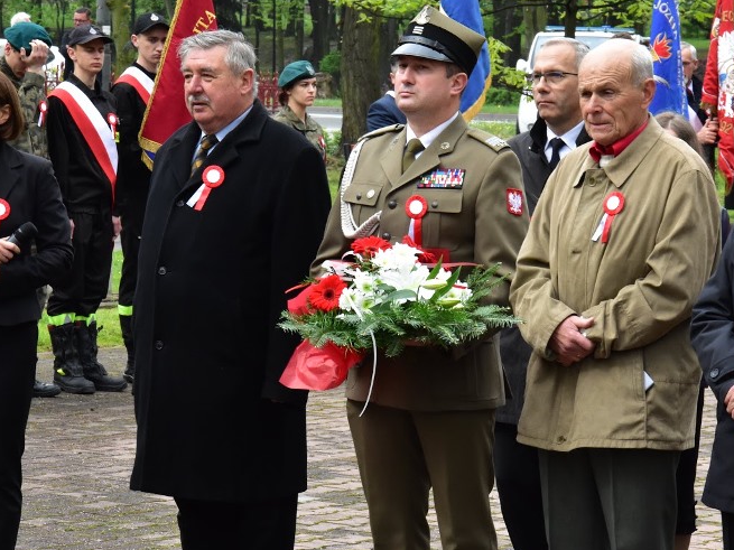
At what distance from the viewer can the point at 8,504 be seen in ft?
20.5

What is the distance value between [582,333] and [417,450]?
0.83 m

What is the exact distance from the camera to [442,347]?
5.32 meters

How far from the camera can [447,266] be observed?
17.6 feet

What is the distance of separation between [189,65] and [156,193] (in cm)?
48

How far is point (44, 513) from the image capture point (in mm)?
8134

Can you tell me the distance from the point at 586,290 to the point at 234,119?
1.39 m

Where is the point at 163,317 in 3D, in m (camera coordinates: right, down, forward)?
(-0.69, 0.14, 5.58)

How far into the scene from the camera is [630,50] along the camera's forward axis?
5.17 m

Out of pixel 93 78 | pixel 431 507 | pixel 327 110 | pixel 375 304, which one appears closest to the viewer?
pixel 375 304

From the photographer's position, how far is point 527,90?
17284 millimetres

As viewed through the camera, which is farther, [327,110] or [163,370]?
[327,110]

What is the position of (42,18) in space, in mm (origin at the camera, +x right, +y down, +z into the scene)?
(-12998, -10278, 65442)

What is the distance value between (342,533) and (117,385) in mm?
4327

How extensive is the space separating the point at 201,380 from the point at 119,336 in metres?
8.89

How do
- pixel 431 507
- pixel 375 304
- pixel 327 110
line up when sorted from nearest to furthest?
pixel 375 304, pixel 431 507, pixel 327 110

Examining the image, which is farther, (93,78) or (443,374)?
(93,78)

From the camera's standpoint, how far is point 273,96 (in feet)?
145

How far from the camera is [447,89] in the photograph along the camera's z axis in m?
5.55

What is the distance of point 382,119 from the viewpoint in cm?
952

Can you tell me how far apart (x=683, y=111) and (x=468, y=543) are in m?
7.04

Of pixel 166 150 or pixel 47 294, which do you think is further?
pixel 47 294

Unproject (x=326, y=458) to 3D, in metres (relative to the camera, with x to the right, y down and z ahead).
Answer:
(-0.24, 1.08, 9.59)
